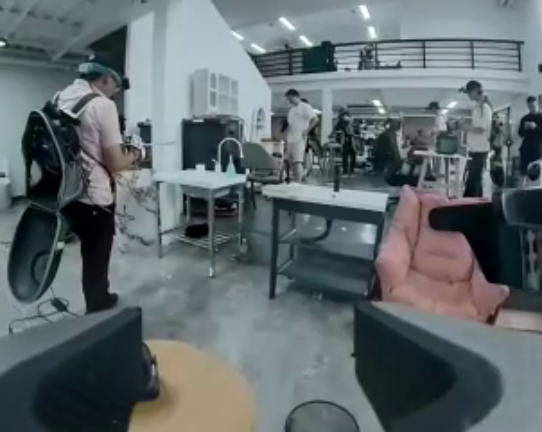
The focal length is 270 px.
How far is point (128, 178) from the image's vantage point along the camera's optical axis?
2313 millimetres

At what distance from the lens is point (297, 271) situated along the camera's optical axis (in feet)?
6.555

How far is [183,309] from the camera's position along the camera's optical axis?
1755 mm

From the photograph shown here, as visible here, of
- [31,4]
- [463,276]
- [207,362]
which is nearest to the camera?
[207,362]

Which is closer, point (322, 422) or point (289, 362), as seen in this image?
point (322, 422)

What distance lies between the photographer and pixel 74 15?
2.475m

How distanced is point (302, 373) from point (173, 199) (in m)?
2.045

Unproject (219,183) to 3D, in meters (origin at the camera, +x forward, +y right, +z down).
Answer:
(2.052, -0.394, -0.246)

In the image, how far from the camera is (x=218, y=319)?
168.7 cm

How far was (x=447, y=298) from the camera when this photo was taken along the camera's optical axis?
4.016ft

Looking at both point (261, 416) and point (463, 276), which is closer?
point (261, 416)

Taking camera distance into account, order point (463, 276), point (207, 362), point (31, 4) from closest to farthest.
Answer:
point (207, 362) → point (463, 276) → point (31, 4)

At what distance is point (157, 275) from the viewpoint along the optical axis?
213.9 centimetres

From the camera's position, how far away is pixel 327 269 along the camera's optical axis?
2.021 metres

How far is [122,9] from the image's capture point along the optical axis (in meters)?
2.302

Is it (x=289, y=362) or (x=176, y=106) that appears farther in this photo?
(x=176, y=106)

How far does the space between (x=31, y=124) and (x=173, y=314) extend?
4.518 ft

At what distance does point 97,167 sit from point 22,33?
386.4 cm

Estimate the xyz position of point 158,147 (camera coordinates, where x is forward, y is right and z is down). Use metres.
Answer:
(2.483, -1.112, -0.663)

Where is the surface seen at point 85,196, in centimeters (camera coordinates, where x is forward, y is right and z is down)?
(106.5, -83.8, -7.0)

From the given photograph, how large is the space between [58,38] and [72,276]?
11.872 feet

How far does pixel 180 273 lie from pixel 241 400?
1.691m

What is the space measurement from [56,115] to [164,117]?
1.609 metres
